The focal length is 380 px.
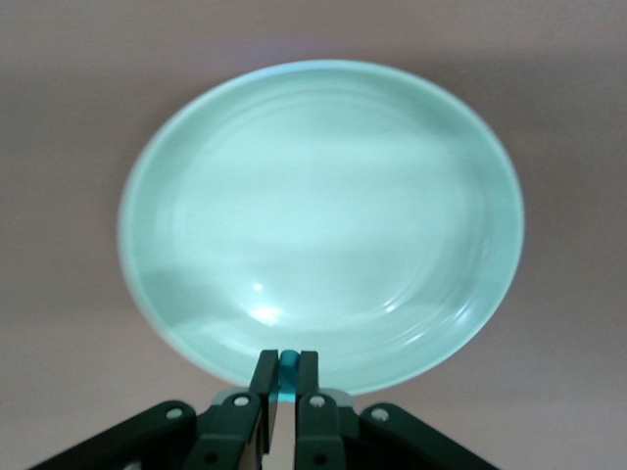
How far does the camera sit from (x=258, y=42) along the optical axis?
162mm

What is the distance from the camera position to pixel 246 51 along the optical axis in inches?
6.45

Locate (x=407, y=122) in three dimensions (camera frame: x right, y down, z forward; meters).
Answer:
(0.042, -0.052, 0.173)

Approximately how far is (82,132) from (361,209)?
141mm

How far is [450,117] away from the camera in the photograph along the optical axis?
16.1cm

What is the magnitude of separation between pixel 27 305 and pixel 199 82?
0.182 m

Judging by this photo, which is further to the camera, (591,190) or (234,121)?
(591,190)

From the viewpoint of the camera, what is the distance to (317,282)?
0.224 meters

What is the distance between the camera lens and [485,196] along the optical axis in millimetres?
184

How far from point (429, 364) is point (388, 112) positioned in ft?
0.497

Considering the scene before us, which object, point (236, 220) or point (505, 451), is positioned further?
point (505, 451)

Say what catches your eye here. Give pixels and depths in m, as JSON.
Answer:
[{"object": "green plate", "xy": [323, 214], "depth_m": 0.202}, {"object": "small teal letter", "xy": [288, 364], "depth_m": 0.149}]

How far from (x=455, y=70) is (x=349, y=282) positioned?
0.404 ft

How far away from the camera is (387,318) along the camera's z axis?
236mm

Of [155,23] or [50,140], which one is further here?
[50,140]

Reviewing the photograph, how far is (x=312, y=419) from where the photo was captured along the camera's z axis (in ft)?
0.359

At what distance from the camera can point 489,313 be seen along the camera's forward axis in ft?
0.688

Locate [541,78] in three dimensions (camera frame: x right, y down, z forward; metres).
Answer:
(0.103, -0.072, 0.171)
